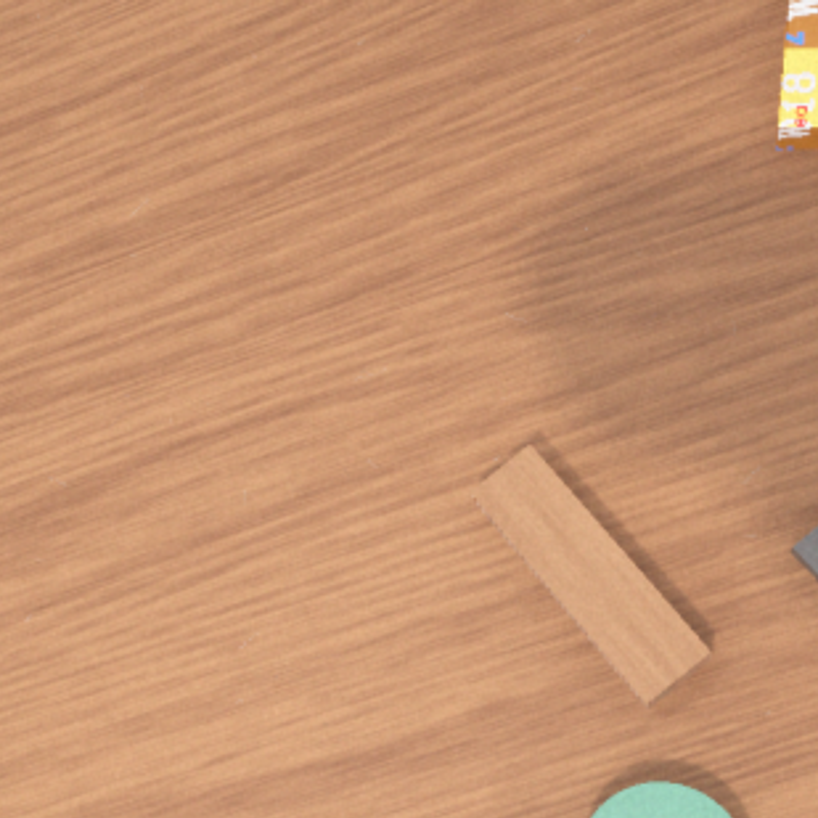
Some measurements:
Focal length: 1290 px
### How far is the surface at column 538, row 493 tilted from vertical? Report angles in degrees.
90

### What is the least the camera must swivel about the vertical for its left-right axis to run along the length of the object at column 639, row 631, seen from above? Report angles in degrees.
53

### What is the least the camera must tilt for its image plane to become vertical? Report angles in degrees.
67

